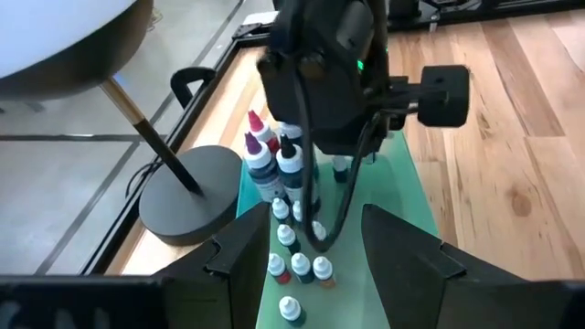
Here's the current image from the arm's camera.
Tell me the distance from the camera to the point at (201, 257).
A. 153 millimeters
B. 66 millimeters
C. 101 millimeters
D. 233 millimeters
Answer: B
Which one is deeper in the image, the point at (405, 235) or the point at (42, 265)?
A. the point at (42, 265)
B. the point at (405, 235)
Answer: A
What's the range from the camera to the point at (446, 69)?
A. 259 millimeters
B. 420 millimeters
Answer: A
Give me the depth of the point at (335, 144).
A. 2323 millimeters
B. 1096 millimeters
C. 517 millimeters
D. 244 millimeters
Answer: D
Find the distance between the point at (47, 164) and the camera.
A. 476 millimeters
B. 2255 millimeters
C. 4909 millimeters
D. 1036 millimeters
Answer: B
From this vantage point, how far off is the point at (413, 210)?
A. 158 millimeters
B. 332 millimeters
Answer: B
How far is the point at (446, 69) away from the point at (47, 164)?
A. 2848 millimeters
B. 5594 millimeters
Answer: A
